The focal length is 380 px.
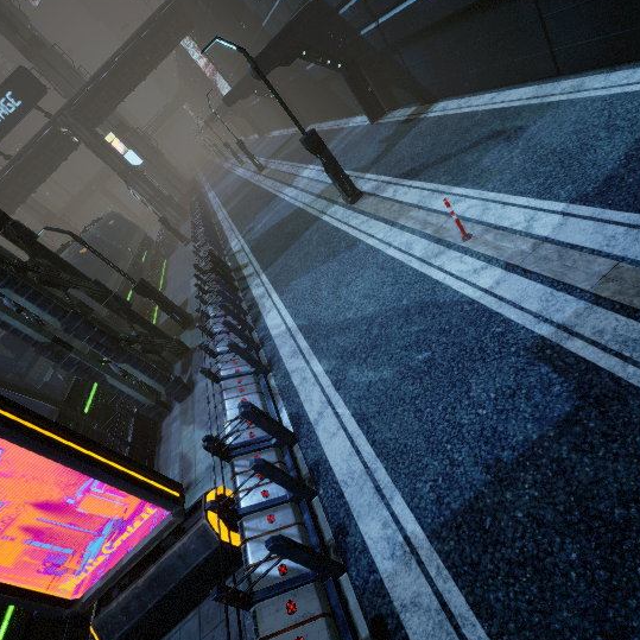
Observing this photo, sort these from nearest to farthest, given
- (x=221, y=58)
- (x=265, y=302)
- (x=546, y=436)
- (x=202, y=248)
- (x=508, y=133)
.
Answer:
(x=546, y=436) → (x=508, y=133) → (x=265, y=302) → (x=202, y=248) → (x=221, y=58)

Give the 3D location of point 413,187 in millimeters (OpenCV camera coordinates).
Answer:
(2562, -3613, 10355)

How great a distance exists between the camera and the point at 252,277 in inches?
558

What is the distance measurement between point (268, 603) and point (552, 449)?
365 centimetres

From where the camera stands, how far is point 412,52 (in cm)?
1277

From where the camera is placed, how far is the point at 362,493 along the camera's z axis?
526 cm

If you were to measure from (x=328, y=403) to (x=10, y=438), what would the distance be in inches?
176

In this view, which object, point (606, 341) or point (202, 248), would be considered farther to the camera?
point (202, 248)

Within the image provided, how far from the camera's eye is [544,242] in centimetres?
602

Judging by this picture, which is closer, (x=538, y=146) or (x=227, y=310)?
(x=538, y=146)

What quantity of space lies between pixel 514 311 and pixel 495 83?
28.6ft

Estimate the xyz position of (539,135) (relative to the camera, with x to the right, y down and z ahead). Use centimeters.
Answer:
(468, -391, 806)

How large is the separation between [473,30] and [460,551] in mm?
12127

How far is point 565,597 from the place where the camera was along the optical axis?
3261 mm

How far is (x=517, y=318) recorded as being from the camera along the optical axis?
215 inches

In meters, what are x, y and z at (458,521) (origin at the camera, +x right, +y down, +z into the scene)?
(1.57, 2.28, 4.22)

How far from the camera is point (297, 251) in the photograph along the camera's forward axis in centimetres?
1291

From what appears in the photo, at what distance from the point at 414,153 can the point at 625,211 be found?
7.43 metres

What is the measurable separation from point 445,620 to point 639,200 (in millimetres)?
6031

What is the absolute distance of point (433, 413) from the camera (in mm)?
5338

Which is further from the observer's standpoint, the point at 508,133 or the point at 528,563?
the point at 508,133

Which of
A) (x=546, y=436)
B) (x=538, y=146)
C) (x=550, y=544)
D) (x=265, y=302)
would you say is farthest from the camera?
(x=265, y=302)

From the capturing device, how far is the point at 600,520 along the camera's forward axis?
11.3 ft
